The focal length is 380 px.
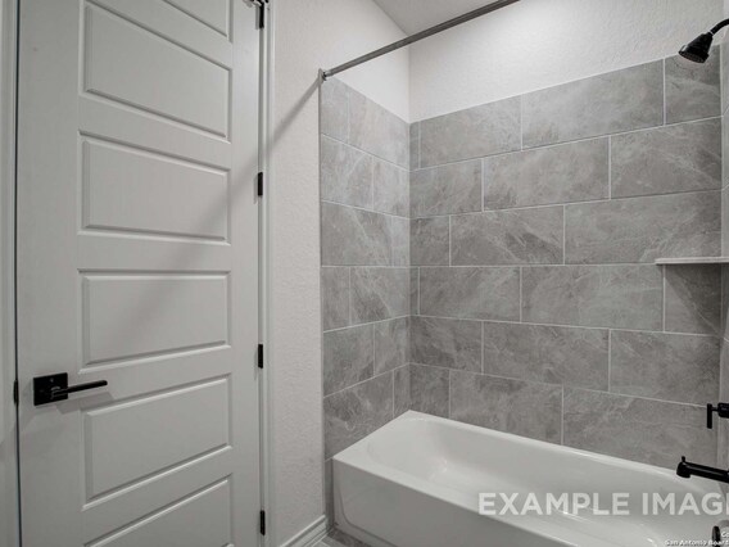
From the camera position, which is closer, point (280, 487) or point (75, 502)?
point (75, 502)

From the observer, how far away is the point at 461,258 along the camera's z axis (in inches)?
89.7

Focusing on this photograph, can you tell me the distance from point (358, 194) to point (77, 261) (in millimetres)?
1332

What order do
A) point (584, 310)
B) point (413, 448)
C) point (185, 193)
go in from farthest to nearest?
point (413, 448)
point (584, 310)
point (185, 193)

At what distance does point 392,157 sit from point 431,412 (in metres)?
1.63

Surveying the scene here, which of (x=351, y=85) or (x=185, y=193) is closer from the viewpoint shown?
(x=185, y=193)

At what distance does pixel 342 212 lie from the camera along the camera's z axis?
1.97 meters

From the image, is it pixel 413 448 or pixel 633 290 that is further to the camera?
pixel 413 448

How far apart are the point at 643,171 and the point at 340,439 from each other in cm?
196

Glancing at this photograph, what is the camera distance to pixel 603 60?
6.13 feet

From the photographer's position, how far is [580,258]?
1.92m

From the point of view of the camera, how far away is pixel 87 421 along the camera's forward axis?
110 centimetres

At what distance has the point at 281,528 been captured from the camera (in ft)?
5.49

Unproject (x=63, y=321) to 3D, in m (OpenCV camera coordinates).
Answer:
(-0.83, 0.13, 1.05)

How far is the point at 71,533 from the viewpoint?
3.51 feet

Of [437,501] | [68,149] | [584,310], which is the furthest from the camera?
[584,310]

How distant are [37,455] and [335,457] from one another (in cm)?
124

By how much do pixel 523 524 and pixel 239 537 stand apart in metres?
1.09

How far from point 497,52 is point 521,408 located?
6.65ft

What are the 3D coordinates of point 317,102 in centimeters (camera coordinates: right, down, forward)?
(-23, -84, 185)

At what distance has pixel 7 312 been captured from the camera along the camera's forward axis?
947 mm

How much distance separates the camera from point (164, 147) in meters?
1.26

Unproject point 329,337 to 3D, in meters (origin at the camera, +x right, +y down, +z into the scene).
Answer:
(-0.18, 0.32, 1.90)
